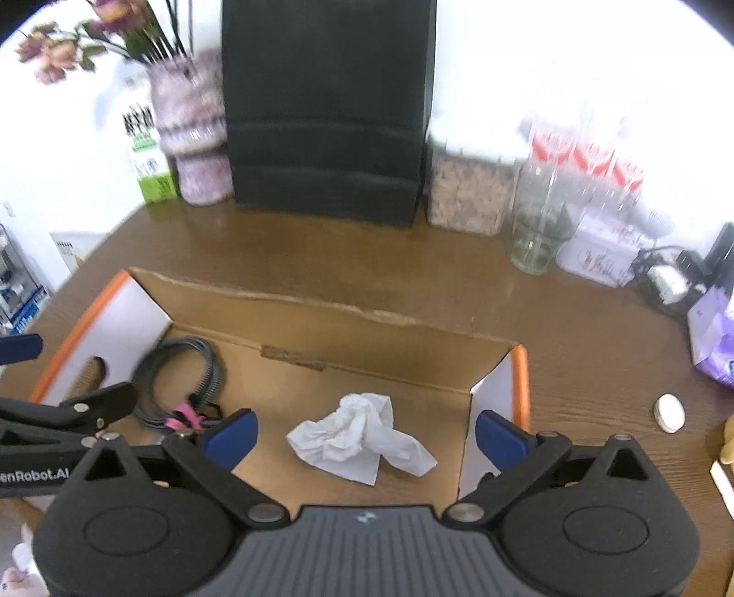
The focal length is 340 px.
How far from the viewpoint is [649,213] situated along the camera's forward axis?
1.091 ft

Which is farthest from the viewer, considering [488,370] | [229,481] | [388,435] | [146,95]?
[146,95]

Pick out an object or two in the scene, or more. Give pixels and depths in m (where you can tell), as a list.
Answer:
- crumpled white tissue (363,431): 0.207 m
- clear glass cup (537,233)

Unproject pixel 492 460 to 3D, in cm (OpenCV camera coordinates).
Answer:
(4.6, 4.7, 11.4)

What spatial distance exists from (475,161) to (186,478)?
0.383 meters

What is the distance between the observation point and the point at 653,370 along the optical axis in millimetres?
274

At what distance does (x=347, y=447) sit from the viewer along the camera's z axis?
205 millimetres

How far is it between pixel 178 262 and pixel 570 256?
48.4 centimetres

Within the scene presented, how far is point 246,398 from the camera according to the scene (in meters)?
0.253

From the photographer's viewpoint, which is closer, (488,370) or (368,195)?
(488,370)

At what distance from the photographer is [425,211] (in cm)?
43.4

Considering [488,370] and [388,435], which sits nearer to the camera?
[388,435]

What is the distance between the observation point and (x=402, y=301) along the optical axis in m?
0.332

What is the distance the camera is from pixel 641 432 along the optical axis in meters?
0.230

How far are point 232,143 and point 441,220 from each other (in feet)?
0.955

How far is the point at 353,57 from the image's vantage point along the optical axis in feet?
0.884

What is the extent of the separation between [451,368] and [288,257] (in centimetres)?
22.8

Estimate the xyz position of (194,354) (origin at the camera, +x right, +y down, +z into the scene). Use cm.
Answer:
(-15.6, 2.0, 27.8)
